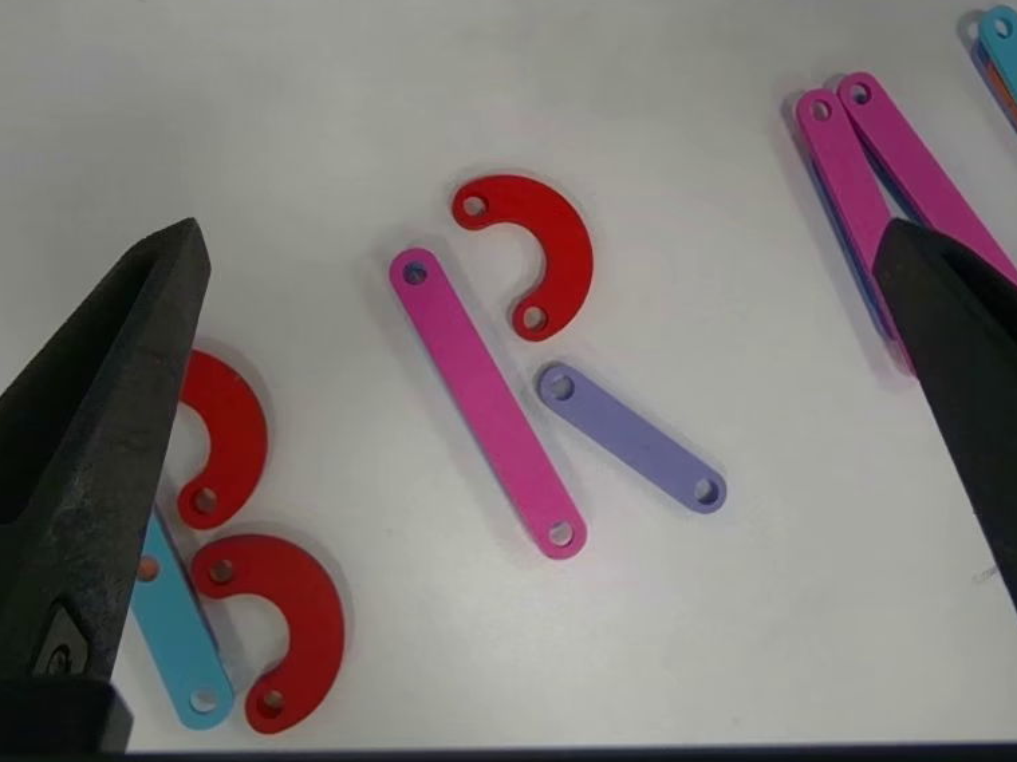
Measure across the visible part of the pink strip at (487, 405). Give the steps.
True span ≈ 13.2 cm
Endpoints: (402, 254), (572, 555)
Apparent span = √((572 - 402)² + (555 - 254)²) = 346 px
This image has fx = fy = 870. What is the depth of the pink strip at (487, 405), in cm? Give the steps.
Depth = focal length × true span / apparent span = 870 × 13.2 / 346 = 33.2 cm
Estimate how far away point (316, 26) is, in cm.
35.2
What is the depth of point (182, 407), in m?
0.325
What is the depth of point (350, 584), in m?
0.326
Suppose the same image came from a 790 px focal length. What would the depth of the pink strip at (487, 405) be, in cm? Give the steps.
Depth = focal length × true span / apparent span = 790 × 13.2 / 346 = 30.1 cm
